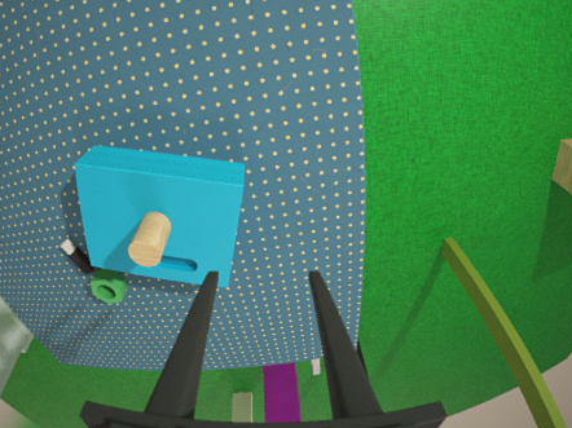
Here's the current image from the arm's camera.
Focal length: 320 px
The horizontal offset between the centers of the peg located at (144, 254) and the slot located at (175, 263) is 4.5 cm.
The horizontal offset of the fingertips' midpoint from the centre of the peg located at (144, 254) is 10.1 cm.
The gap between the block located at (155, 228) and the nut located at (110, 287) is 3.9 cm.
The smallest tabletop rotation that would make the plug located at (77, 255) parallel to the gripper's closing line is 61 deg.
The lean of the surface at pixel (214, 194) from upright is 90 deg.
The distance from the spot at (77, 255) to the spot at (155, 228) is 15.5 cm.
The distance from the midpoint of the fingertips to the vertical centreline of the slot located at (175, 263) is 12.2 cm.
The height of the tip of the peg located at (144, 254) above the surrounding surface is 3.8 cm.
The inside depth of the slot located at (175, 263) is 0.7 cm.
